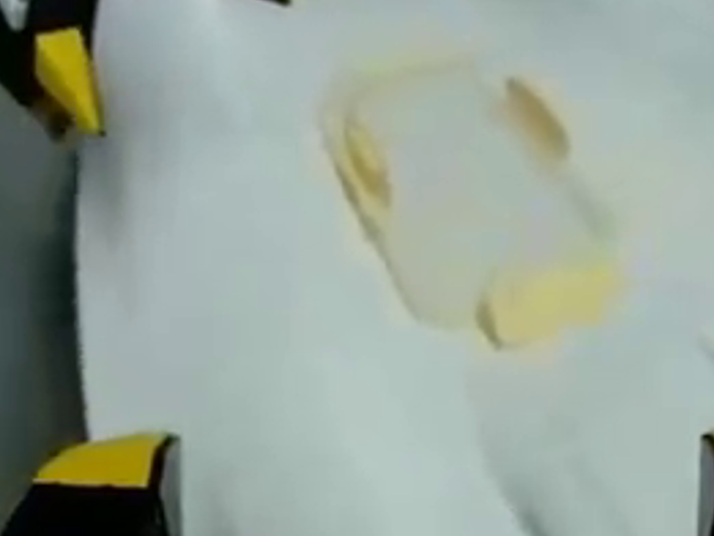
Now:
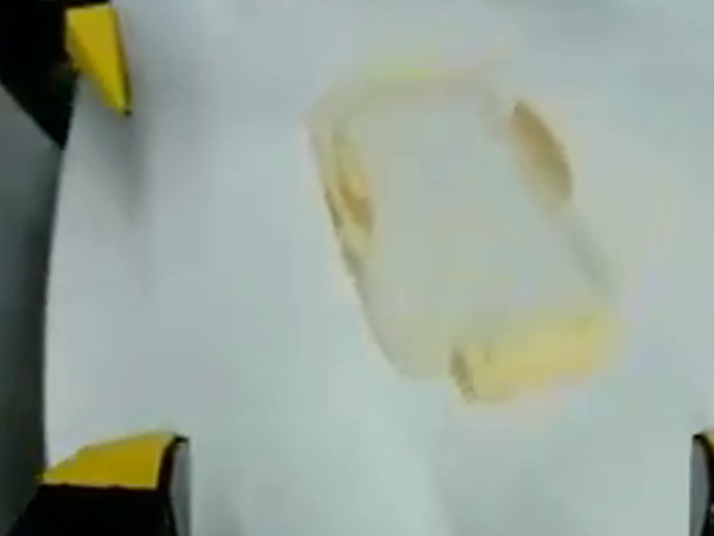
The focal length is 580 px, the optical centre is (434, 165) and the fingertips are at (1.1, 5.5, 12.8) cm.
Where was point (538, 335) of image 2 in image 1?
[551, 285]
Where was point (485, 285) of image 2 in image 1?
[499, 243]
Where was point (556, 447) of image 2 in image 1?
[580, 384]
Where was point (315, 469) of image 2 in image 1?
[357, 422]
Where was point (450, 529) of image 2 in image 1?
[488, 469]
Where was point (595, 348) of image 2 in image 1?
[605, 294]
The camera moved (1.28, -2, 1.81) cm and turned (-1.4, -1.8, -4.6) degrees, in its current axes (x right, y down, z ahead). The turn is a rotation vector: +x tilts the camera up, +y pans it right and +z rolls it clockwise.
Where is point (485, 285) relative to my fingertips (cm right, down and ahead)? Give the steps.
Match in image 1: (499, 243)
Lens distortion: small
With the camera's turn undone = (499, 243) rotated by (1.4, 1.8, 4.6) degrees = (511, 235)
Shift in y = 235 - 285 = -50 px
Pixels from centre = 235 - 165 = 70 px
Depth = (focal length * move down - pixels from centre * move ahead) / shift = (580 * (-2) - 70 * 1.81) / (-50) = (-1160 - 126.7) / (-50) = -1286.7 / (-50) = 25.7 cm
Right of the camera = (x - centre x) * depth / focal length = (485 - 434) * 25.7 / 580 = 2.3 cm
Down from the camera = (y - centre y) * depth / focal length = (285 - 165) * 25.7 / 580 = 5.3 cm
Offset = (right, down, depth) - fingertips = (2.3, 5.3, 25.7) - (1.1, 5.5, 12.8) = (1.2, -0.2, 12.9) cm
Between the fingers? no
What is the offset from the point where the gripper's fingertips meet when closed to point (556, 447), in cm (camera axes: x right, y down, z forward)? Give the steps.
Match in image 1: (580, 384)
Lens distortion: too large to triangulate
Depth by eye ≈ 19.7 cm
Right of the camera ≈ 4.6 cm
Down from the camera ≈ 10.6 cm
Offset = (right, down, depth) - fingertips = (4.6, 10.6, 19.7) - (1.1, 5.5, 12.8) = (3.5, 5.1, 6.9) cm
Between the fingers? no
